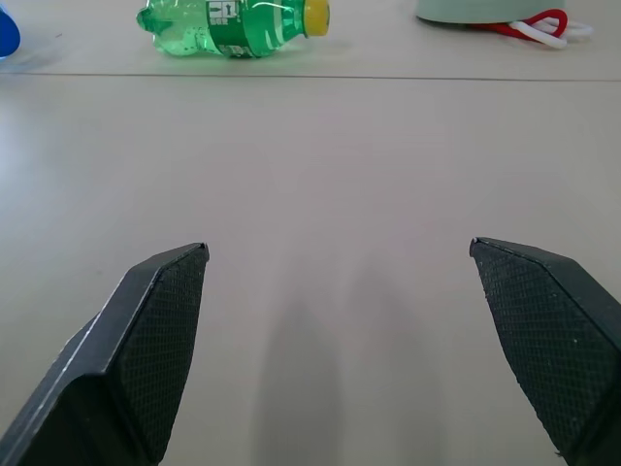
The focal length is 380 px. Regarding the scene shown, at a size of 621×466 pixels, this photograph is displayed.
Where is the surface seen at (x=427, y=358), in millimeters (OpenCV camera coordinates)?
(39, 40, 122)

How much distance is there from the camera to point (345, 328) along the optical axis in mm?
136

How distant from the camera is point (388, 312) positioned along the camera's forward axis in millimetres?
138

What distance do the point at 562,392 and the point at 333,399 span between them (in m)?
0.07

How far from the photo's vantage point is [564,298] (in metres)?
0.07

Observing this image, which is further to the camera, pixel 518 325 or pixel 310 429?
pixel 310 429

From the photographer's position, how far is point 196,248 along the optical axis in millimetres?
94

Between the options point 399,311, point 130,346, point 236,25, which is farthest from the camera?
point 236,25

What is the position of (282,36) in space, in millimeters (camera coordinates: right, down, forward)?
(-18, -158, 309)

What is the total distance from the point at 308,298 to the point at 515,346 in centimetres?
8.0

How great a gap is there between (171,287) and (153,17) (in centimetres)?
32.2

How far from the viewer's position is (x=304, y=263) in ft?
0.53

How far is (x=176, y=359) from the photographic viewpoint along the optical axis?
0.07 metres

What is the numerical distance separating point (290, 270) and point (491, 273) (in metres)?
0.08

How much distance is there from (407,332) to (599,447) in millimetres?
71

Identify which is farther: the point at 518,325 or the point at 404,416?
the point at 404,416

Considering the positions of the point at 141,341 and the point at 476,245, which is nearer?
the point at 141,341

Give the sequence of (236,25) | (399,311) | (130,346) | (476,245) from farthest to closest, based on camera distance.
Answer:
(236,25) → (399,311) → (476,245) → (130,346)

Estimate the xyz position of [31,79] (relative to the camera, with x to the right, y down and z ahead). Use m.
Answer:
(-0.246, -0.138, 0.341)

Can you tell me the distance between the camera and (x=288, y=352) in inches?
5.15

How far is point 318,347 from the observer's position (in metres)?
0.13

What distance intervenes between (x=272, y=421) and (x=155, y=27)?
33.1cm

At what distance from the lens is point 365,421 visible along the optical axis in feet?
0.37
